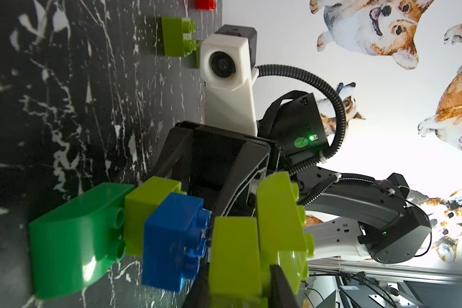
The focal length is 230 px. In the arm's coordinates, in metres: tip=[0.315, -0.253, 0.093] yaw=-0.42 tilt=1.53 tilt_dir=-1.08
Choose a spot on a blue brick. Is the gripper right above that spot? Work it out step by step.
Blue brick: pixel (175, 241)
Where the gripper would land: (83, 265)
Offset right in the image: about 0.011 m
Offset up in the image: about -0.006 m (measured parallel to the ground, though from here the point appears above the landing spot)
Image right, in the arm's axes = (cos(yaw), sin(yaw)) = (cos(-0.42), sin(-0.42)) = (0.913, -0.408)
Image up, in the arm's axes = (-sin(yaw), cos(yaw)) = (0.408, 0.913)
Move = offset right * image right + offset up * image up = 0.011 * (0.913, -0.408) + (-0.006) * (0.408, 0.913) = (0.008, -0.010) m
Goal = tip + move = (0.315, -0.253) + (0.008, -0.010) = (0.323, -0.263) m
Length of the move = sqrt(0.008^2 + (-0.010)^2) = 0.013 m
Lined up (within 0.02 m)? 0.013 < 0.02, so yes
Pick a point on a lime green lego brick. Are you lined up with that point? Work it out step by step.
Lime green lego brick: pixel (149, 194)
Where the gripper would land: (83, 265)
Offset right in the image: about 0.033 m
Offset up in the image: about -0.015 m (measured parallel to the ground, though from here the point appears above the landing spot)
Image right, in the arm's axes = (cos(yaw), sin(yaw)) = (cos(-0.42), sin(-0.42)) = (0.913, -0.408)
Image up, in the arm's axes = (-sin(yaw), cos(yaw)) = (0.408, 0.913)
Move = offset right * image right + offset up * image up = 0.033 * (0.913, -0.408) + (-0.015) * (0.408, 0.913) = (0.024, -0.027) m
Goal = tip + move = (0.315, -0.253) + (0.024, -0.027) = (0.339, -0.280) m
Length of the move = sqrt(0.024^2 + (-0.027)^2) = 0.036 m
Lined up (within 0.02 m)? 0.036 >= 0.02, so no
